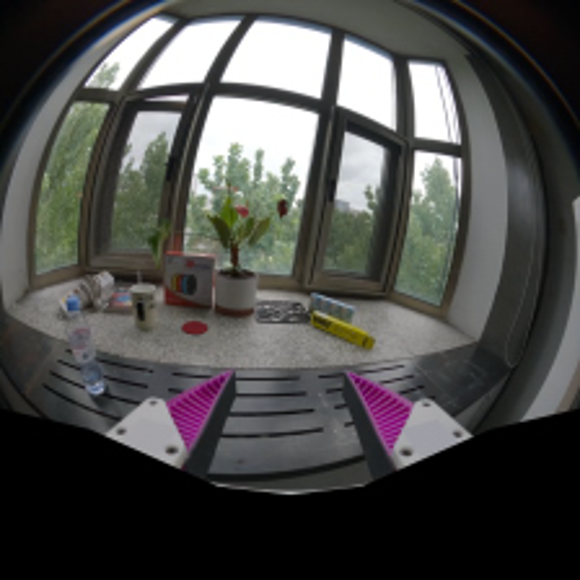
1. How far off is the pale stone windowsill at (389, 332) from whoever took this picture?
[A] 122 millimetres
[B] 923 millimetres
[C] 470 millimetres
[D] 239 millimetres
[B] 923 millimetres
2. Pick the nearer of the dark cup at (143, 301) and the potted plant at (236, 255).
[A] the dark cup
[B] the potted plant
[A] the dark cup
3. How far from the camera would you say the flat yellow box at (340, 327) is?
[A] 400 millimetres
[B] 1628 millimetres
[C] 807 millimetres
[C] 807 millimetres
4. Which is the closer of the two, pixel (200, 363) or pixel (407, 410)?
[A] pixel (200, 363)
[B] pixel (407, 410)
[B] pixel (407, 410)
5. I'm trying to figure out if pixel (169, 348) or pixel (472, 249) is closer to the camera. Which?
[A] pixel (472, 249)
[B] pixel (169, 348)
[B] pixel (169, 348)
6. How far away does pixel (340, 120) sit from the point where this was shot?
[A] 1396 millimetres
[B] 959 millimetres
[B] 959 millimetres
